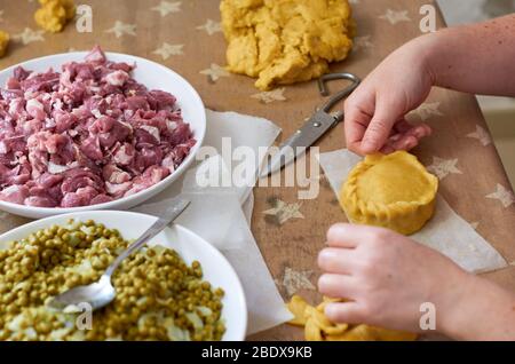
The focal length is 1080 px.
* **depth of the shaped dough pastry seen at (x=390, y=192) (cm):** 113.4
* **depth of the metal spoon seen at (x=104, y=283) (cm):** 99.7
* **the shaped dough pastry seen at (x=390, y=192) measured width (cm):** 9.9
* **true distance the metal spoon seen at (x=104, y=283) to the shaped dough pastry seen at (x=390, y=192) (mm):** 322
